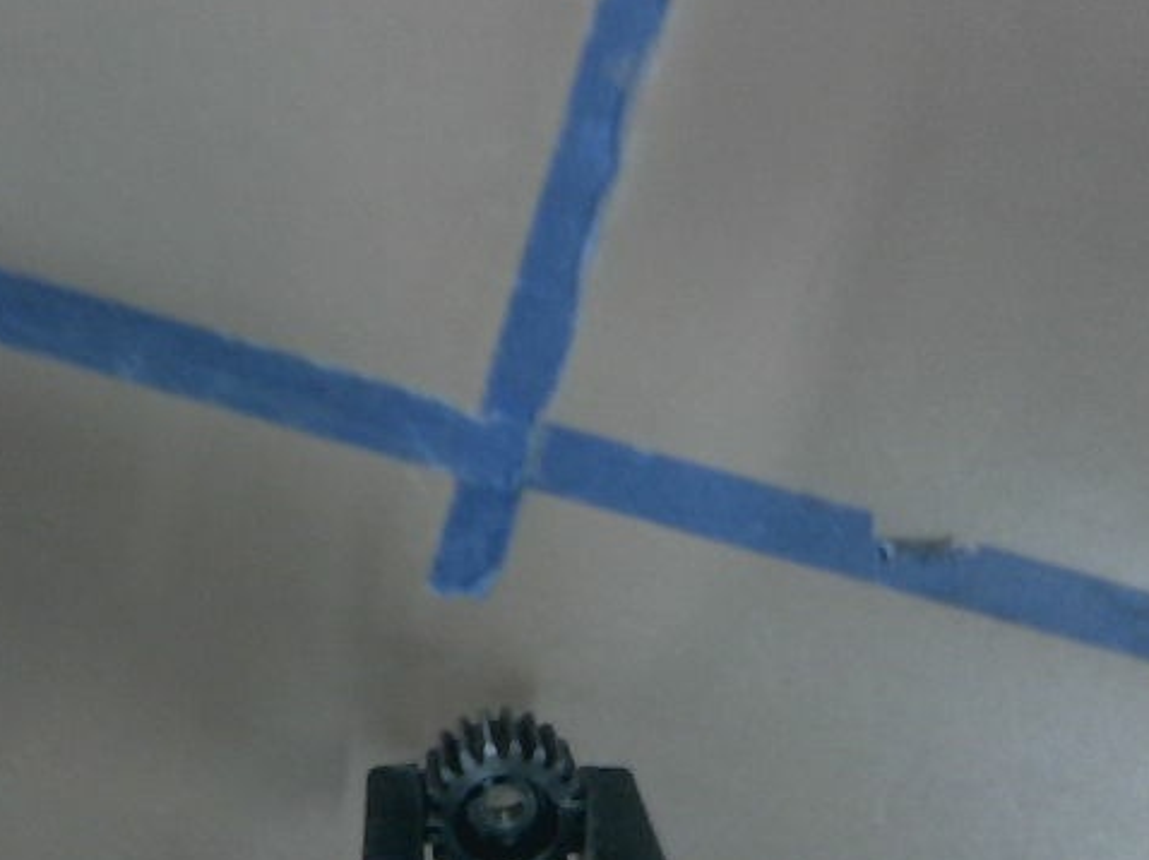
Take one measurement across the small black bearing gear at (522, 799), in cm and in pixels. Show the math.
Physical size ≈ 2.0 cm
Endpoints: (430, 804), (581, 797)
Size in the image = √((581 - 430)² + (804 - 797)²) = 151 px
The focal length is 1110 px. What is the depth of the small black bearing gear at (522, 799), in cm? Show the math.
Depth = focal length × physical size / size in the image = 1110 × 2.0 / 151 = 14.7 cm
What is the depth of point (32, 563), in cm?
15.9
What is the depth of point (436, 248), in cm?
15.3
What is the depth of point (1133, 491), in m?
0.163
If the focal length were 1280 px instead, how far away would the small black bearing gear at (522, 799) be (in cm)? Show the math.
Depth = focal length × physical size / size in the image = 1280 × 2.0 / 151 = 17.0 cm
